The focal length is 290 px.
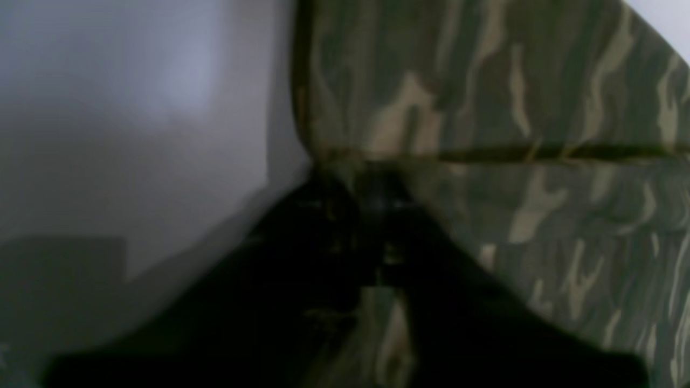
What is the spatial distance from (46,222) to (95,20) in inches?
2.67

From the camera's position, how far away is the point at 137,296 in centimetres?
10.1

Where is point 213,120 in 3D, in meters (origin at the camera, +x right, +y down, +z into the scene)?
(-0.049, -0.027, 0.104)

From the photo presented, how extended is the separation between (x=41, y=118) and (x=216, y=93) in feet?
0.176

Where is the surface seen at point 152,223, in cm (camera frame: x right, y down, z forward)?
(-6.9, 0.9, 10.1)

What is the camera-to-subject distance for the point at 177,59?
10.0cm

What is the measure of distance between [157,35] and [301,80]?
0.162 ft

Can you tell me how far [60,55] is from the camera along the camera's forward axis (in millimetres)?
91

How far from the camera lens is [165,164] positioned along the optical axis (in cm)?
10.1

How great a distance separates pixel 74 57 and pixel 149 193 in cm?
4.9

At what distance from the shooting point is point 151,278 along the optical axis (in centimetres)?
10.2

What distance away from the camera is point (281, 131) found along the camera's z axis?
0.109 m

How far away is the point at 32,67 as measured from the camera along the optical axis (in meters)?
0.090

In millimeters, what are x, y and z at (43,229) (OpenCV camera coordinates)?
(-100, 11, 93)

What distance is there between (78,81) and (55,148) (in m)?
0.023

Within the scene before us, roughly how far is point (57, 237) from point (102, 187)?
0.070 ft

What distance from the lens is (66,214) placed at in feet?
0.310

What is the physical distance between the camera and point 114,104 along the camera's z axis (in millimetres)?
96
